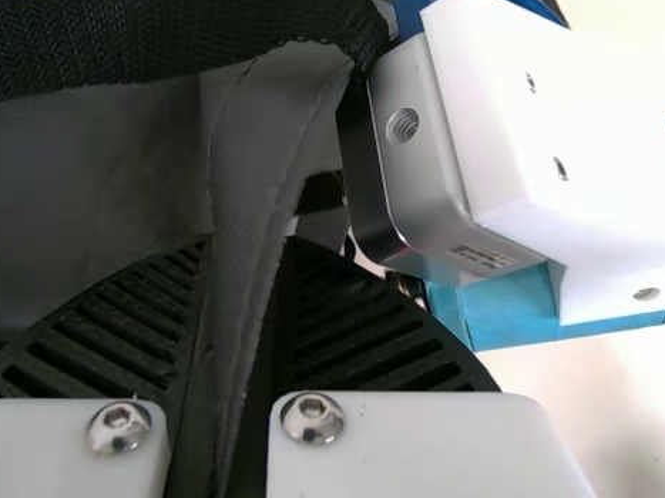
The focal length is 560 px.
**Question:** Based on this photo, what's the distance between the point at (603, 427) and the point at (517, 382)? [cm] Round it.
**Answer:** 8 cm

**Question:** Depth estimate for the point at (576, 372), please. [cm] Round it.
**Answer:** 45 cm

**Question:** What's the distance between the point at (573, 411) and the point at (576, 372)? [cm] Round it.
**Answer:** 3 cm

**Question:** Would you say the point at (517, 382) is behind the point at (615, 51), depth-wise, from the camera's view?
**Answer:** no

